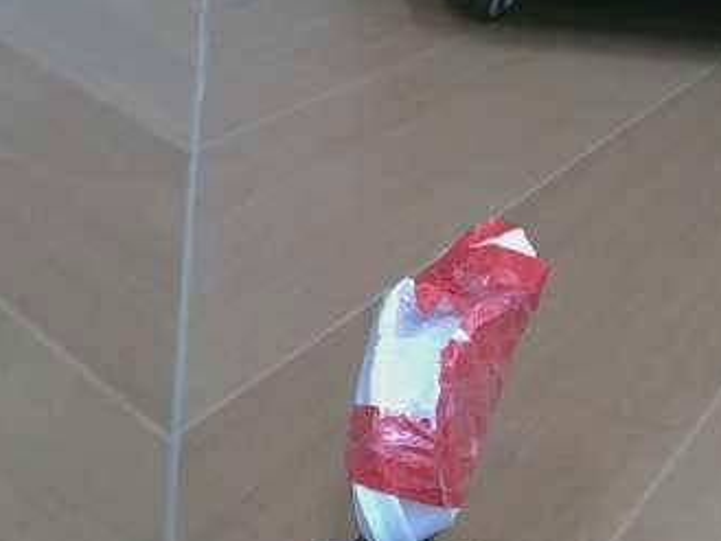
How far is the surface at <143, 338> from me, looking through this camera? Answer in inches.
13.4 inches
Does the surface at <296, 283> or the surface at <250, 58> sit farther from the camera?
the surface at <250, 58>
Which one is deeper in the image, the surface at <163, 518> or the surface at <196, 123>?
the surface at <196, 123>
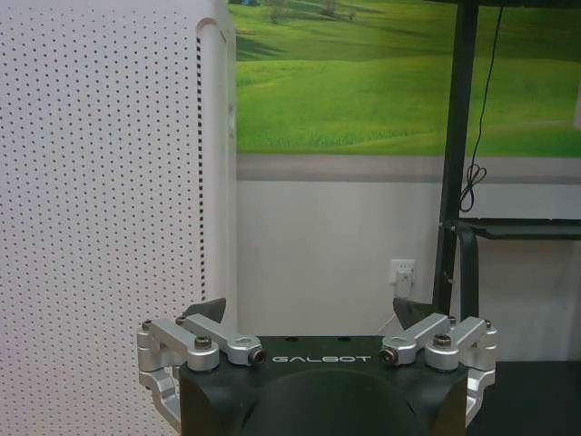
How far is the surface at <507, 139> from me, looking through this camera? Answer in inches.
44.0 inches
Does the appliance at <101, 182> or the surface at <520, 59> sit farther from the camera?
the surface at <520, 59>
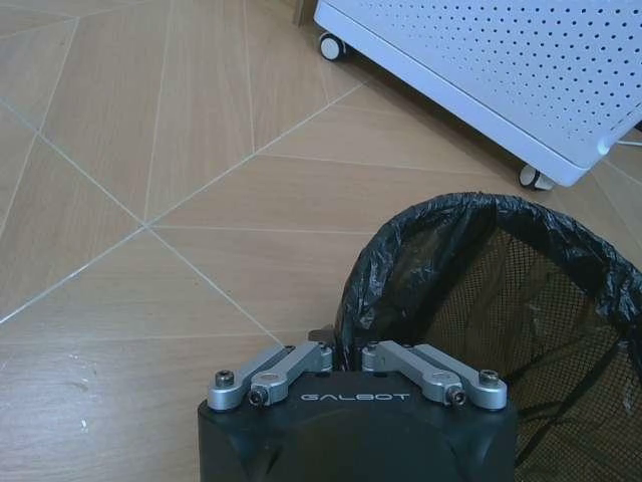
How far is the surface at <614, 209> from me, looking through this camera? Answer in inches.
30.0 inches
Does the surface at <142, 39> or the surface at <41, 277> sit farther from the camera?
the surface at <142, 39>
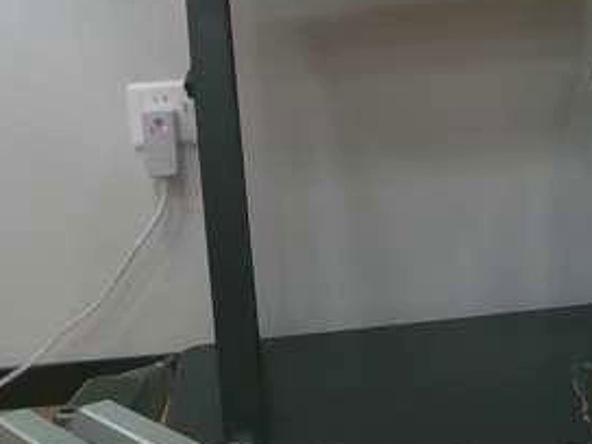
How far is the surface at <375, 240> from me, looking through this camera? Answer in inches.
45.5 inches
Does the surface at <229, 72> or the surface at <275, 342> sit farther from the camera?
the surface at <275, 342>
